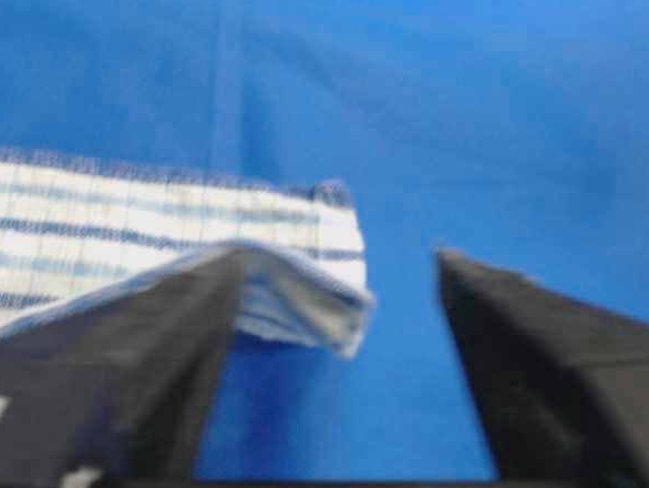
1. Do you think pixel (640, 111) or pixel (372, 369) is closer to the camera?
pixel (372, 369)
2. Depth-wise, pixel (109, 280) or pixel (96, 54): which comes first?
pixel (109, 280)
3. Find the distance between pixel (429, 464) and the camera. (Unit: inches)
about 9.6 in
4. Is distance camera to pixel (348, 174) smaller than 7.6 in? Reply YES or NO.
NO
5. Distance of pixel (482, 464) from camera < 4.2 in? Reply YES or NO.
NO
